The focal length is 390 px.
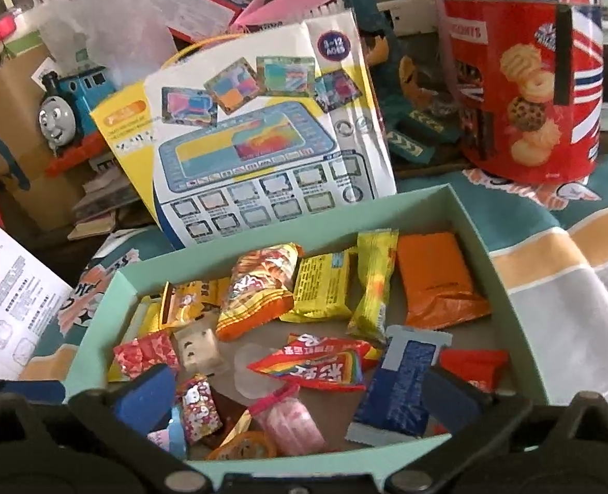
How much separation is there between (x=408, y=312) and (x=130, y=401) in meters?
0.243

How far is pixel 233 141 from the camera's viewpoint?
16.06 inches

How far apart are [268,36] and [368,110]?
12.5 cm

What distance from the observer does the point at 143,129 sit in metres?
0.401

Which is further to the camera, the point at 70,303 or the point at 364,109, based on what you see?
the point at 70,303

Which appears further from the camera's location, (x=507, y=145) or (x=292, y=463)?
(x=507, y=145)

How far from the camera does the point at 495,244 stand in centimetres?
34.9

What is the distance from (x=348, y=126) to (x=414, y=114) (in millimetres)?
187

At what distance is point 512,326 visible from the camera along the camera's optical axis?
22.8 centimetres

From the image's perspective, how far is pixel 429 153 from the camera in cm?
48.1

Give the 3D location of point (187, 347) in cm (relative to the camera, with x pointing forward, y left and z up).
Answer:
(33.8, 10.9, -9.2)

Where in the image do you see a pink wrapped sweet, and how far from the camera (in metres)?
[293,423], 0.232 metres

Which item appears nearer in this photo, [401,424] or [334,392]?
[401,424]

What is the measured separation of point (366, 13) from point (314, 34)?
0.986ft

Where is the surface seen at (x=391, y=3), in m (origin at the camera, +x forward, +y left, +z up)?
(0.716, -0.194, 0.544)

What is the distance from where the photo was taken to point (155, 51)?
623 millimetres

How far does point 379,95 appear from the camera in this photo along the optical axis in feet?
1.857

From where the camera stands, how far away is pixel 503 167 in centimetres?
39.7
